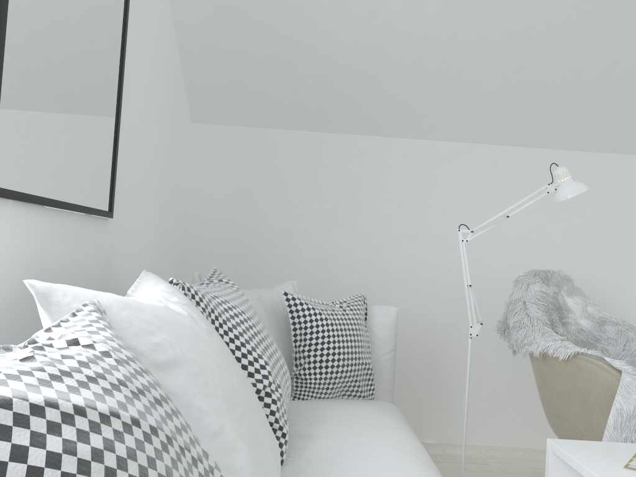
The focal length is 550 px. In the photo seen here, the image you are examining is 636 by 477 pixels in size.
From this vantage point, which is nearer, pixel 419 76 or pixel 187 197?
pixel 419 76

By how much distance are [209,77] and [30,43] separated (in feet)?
5.02

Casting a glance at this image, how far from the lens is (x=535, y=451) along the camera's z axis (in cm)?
291

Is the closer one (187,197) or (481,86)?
(481,86)

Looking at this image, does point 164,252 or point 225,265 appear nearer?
point 164,252

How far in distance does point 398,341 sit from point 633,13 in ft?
6.10

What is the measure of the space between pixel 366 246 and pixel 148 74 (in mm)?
1417

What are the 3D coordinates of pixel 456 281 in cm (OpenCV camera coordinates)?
(75, 23, 297)

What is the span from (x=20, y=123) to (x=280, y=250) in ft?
6.05

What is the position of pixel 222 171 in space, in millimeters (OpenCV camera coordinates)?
(-511, -361, 2950)

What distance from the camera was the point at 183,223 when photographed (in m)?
2.92

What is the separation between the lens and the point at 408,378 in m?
2.95

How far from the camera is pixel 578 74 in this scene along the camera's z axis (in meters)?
2.58

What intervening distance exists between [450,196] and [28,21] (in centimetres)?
225

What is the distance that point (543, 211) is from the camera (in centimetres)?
300

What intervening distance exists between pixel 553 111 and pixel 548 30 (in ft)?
1.65

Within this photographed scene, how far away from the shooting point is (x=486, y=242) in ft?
9.79

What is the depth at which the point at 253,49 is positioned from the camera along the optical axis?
8.34ft

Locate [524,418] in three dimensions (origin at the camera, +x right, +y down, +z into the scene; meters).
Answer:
(1.11, 0.97, 2.97)

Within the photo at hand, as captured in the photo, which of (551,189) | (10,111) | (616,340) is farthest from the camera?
(616,340)

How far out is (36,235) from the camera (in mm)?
1310

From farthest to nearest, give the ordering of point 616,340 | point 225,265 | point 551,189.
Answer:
point 225,265 → point 616,340 → point 551,189

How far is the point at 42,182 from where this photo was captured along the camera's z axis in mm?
1304
